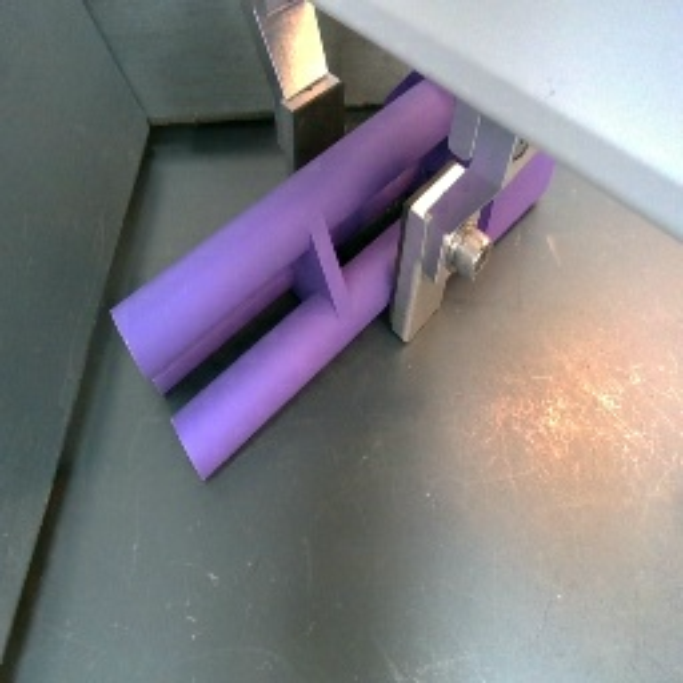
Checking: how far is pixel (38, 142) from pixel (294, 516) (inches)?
They're about 4.9 inches apart.

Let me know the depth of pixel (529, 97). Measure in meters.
0.063 meters.

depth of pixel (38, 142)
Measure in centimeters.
About 13.7 centimeters.

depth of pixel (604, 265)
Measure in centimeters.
Estimated at 15.3 centimeters.

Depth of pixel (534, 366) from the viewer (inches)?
About 5.2 inches from the camera.

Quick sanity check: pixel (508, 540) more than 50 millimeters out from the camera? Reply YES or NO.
YES

